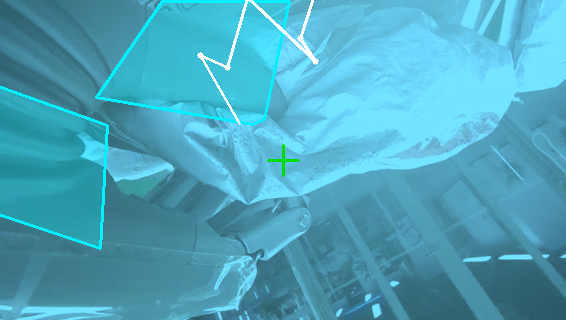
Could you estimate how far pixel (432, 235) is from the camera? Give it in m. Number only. 2.92
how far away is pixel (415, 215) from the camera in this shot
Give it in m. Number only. 3.03
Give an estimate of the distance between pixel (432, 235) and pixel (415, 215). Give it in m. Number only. 0.25
